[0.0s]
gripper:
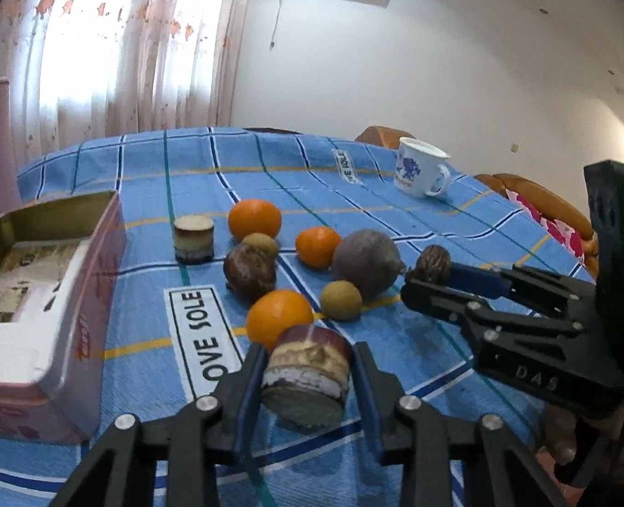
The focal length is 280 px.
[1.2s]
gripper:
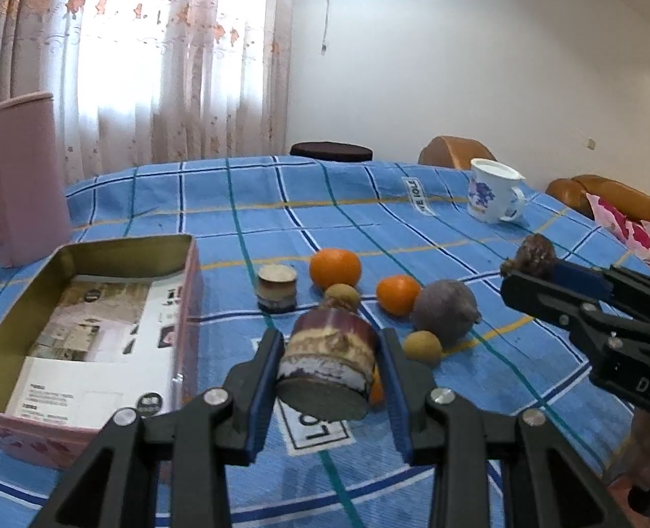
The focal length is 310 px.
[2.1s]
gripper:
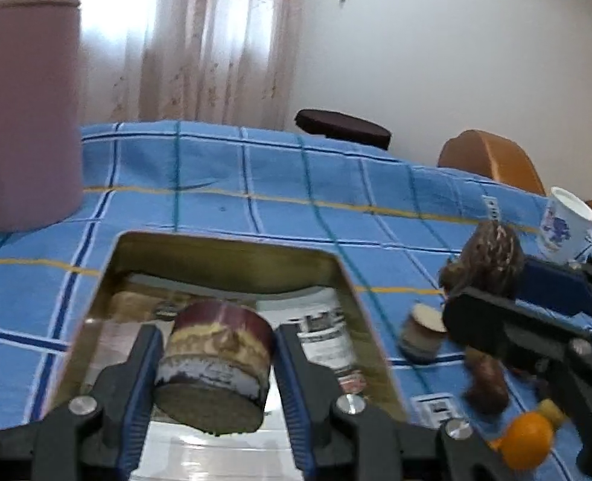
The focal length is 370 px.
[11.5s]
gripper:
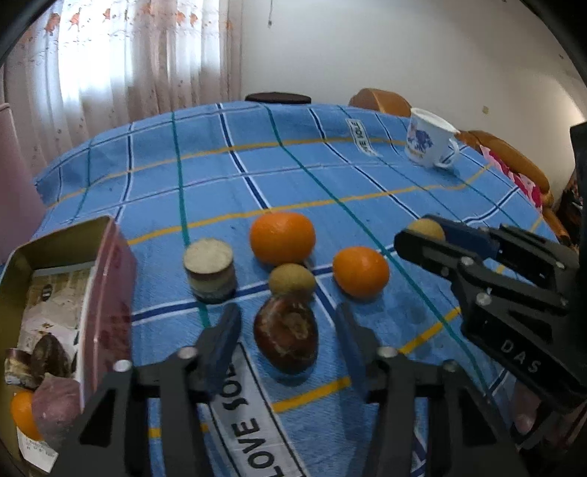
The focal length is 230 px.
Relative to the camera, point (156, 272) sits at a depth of 0.15 meters.
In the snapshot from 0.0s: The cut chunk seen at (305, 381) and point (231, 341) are 0.08 meters apart.
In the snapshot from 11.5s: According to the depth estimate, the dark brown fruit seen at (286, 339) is 0.10 meters from the camera.
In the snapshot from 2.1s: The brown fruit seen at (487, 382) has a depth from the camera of 0.20 meters.
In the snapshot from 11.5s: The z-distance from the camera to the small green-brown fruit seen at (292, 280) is 0.13 meters.
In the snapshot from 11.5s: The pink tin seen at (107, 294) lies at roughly 0.10 meters from the camera.
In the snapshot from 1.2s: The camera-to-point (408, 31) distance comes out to 1.95 meters.
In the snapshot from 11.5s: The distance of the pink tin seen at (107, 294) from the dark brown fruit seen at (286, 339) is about 0.11 meters.
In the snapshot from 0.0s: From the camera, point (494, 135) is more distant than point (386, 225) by 1.92 meters.
